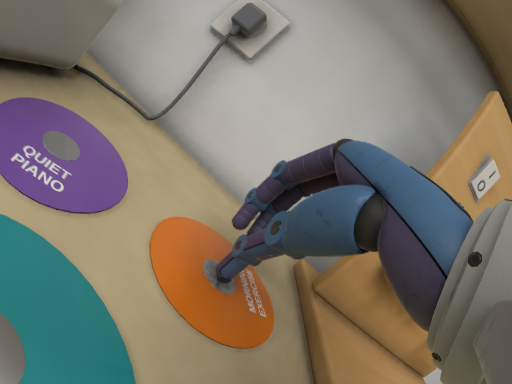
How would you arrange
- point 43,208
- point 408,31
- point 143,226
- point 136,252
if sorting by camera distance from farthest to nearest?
point 408,31, point 143,226, point 136,252, point 43,208

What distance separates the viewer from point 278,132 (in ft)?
1.116

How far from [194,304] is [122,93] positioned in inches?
12.47

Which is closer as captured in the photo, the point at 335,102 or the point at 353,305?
the point at 353,305

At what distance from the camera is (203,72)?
0.321 meters

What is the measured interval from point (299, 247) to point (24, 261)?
0.400ft

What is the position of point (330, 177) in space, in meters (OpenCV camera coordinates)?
(0.050, -0.010, 0.158)

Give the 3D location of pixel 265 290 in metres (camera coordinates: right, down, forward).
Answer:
(0.009, 0.090, 0.212)

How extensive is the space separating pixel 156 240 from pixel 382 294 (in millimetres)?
248

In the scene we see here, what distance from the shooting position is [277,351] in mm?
153

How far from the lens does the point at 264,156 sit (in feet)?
1.146

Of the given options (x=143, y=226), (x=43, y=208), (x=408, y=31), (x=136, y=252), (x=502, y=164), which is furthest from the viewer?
(x=408, y=31)

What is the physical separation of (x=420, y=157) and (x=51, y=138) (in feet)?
1.527

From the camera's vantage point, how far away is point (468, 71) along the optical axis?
0.293 m

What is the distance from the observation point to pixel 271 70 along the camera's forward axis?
0.318 meters

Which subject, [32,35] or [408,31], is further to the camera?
[408,31]

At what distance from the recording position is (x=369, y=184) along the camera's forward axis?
0.089 m

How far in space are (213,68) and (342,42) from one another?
0.642ft

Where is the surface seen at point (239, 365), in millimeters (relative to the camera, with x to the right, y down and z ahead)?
(-10, 101, 117)

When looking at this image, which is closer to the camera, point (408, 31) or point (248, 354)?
point (248, 354)

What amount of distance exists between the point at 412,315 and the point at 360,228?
0.036m

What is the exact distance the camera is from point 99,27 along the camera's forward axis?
6.70 inches

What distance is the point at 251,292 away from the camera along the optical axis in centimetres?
19.1
